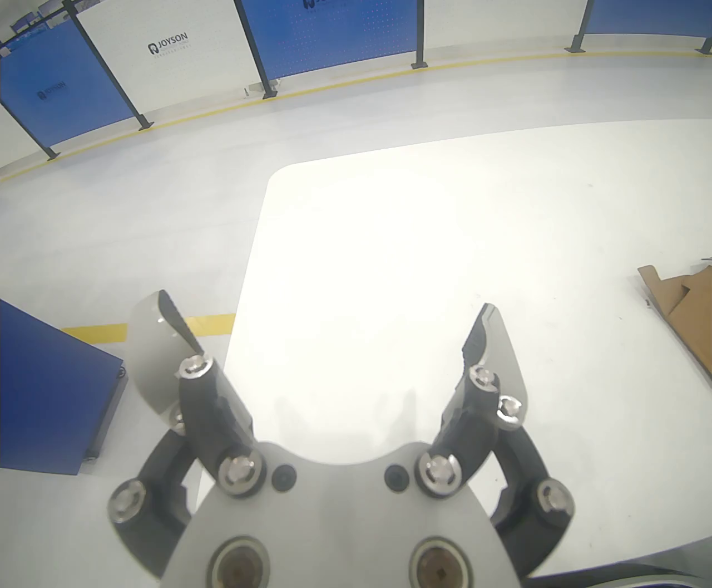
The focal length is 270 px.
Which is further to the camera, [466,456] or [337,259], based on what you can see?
[337,259]

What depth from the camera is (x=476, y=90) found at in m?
2.07

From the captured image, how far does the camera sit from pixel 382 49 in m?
2.42

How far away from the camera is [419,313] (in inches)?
12.13

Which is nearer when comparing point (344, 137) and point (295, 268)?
point (295, 268)

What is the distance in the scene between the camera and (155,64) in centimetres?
244.8

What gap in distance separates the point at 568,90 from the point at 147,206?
10.933ft

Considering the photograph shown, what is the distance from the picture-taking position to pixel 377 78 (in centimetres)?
249.6

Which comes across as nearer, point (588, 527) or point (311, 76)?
point (588, 527)

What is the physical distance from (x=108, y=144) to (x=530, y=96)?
4.16m

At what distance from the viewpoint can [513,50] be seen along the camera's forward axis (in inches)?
92.09

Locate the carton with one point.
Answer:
(681, 312)

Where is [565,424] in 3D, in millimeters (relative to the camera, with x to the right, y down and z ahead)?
(194, 115, 223)

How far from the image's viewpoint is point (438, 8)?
2.12 m

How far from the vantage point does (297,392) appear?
11.02 inches

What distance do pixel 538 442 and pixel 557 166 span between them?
0.43 meters

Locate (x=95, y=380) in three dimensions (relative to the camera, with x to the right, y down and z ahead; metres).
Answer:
(-1.100, 0.377, 1.106)

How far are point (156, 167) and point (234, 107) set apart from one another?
1.06m
